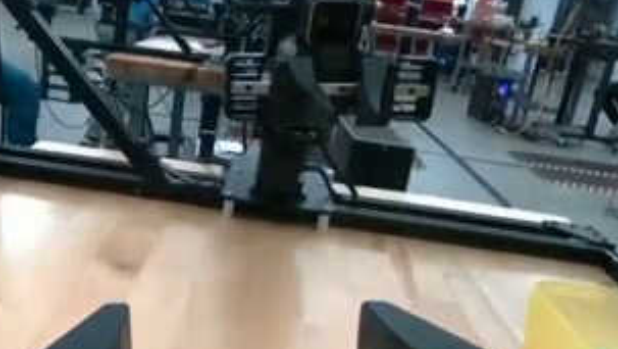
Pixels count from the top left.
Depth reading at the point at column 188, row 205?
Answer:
approx. 74.3 cm
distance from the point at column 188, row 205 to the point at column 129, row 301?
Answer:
approx. 25.5 cm
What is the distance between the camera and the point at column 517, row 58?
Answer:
approx. 487.4 cm
